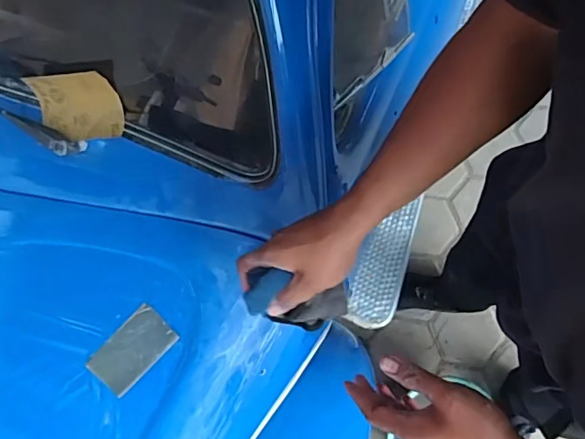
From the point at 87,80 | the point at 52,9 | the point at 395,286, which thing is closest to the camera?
the point at 87,80

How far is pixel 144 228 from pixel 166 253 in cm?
4.8

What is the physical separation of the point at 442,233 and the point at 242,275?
111.8 cm

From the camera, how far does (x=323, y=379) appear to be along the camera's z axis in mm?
1022

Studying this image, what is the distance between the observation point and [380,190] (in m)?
0.510

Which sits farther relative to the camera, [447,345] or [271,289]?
[447,345]

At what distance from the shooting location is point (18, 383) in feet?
2.341

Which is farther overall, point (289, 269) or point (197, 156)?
point (197, 156)

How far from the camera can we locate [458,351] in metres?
1.462

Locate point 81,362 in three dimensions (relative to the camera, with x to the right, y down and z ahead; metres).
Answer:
(-0.297, 0.202, 0.720)

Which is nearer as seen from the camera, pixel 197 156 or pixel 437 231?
pixel 197 156

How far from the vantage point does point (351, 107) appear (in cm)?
76.5

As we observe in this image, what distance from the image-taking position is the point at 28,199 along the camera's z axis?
751 mm

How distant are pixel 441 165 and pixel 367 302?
898 mm

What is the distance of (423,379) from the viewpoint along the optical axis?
0.491 metres

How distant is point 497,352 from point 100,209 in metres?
1.205

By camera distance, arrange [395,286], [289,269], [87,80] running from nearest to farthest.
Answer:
[289,269], [87,80], [395,286]

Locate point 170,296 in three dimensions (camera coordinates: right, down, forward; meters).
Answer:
(-0.176, 0.112, 0.729)

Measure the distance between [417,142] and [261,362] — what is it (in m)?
0.448

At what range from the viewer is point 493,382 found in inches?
55.88

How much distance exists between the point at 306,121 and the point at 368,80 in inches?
5.12

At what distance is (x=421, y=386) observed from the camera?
0.484 metres

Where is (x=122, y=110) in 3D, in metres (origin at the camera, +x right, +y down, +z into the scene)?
(-0.242, -0.156, 0.726)
